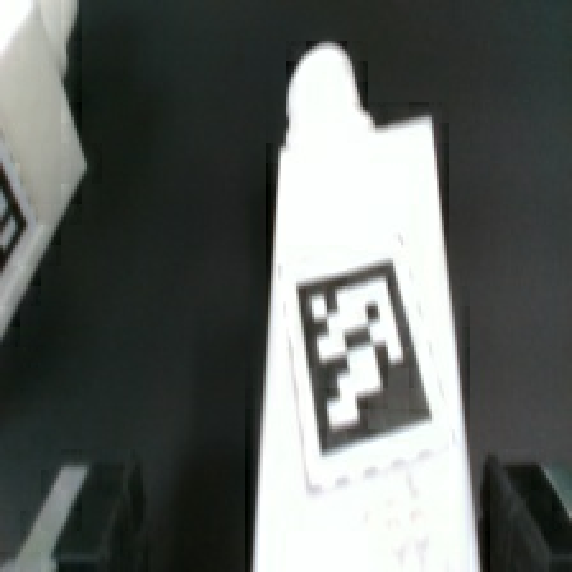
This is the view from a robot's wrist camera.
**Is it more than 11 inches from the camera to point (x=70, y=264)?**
no

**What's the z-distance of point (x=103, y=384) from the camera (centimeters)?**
10.7 centimeters

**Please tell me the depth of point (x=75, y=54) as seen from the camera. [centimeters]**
14.8 centimeters

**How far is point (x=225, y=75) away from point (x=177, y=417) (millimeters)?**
76 millimeters

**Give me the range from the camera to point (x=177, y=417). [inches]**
4.1 inches

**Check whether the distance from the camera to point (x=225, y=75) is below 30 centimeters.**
yes

